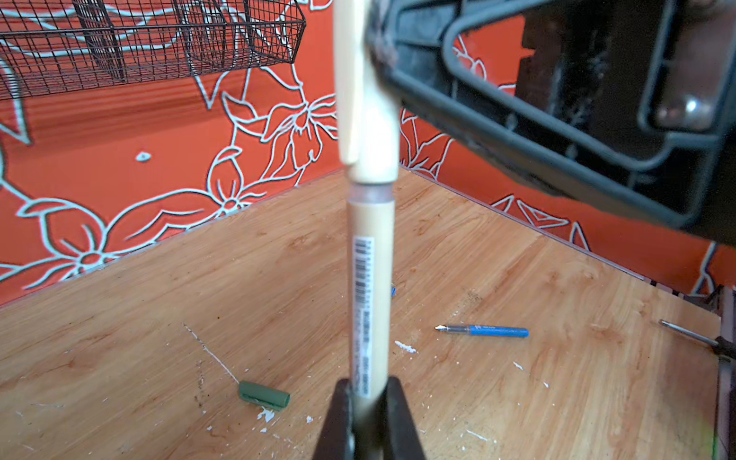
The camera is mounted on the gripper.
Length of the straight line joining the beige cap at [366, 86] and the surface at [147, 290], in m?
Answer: 0.534
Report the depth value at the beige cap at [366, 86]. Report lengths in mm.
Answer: 65
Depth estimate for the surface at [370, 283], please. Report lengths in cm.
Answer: 7.8
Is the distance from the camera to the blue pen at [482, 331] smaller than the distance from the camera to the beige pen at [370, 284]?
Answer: No.
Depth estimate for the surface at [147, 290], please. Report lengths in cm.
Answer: 47.5
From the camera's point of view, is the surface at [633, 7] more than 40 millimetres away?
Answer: Yes.
